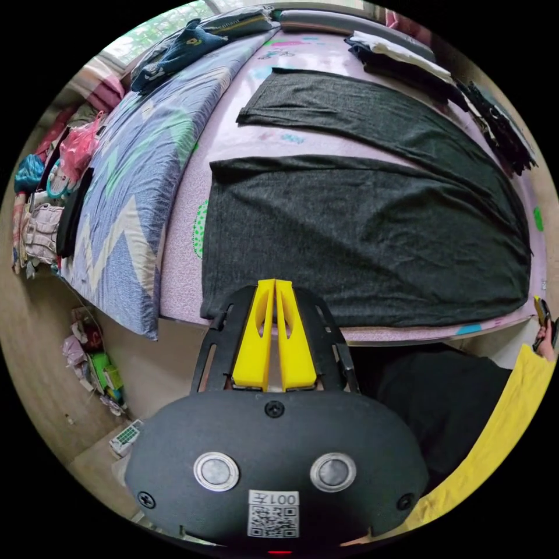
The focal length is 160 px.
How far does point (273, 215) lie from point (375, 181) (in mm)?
167

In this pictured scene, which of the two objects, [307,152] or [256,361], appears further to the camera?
[307,152]

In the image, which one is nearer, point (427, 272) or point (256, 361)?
point (256, 361)

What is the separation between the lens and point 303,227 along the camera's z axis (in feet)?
0.702

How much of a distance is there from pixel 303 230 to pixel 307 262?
4.5 cm

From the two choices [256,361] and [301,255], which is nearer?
[256,361]

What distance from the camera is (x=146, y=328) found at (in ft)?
0.696

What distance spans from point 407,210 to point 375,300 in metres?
0.149

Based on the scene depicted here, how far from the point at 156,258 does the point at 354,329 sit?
0.333 metres

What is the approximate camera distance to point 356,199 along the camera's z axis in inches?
8.02

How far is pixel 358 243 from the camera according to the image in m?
0.206

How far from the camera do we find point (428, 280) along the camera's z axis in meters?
0.194

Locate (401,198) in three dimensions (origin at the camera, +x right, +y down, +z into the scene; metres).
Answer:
(0.179, -0.129, 0.190)

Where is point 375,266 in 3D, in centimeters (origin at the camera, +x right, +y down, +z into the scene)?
(12.6, -2.4, 20.4)

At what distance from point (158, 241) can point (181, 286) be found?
87mm

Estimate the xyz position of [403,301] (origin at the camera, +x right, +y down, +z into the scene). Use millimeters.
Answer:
(176, 26, 203)

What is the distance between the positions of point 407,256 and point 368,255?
67 mm

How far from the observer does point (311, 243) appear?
21.5 cm

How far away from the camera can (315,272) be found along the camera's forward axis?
217 millimetres

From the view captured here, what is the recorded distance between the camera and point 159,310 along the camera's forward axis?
0.827ft

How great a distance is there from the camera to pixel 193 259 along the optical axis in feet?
0.788
